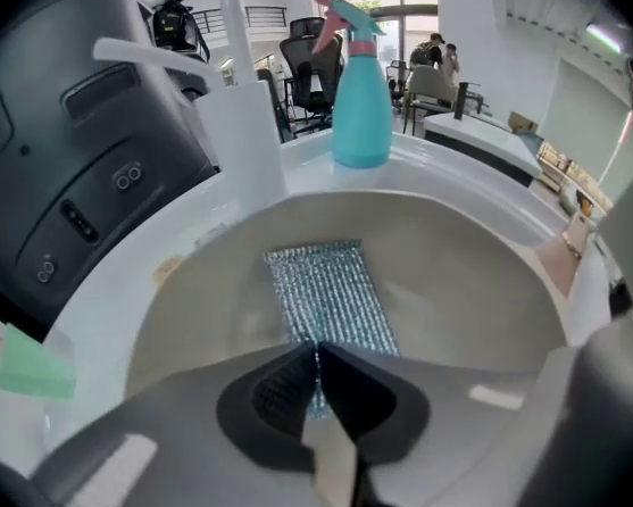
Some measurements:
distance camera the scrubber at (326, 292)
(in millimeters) around 136 millimeters
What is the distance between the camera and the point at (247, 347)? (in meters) around 0.136 meters
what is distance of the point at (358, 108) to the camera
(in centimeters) around 16.0 centimeters
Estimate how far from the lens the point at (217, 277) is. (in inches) around 4.8 inches
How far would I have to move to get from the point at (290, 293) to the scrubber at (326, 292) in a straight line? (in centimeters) around 3.0 centimeters
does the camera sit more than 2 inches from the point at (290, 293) yes
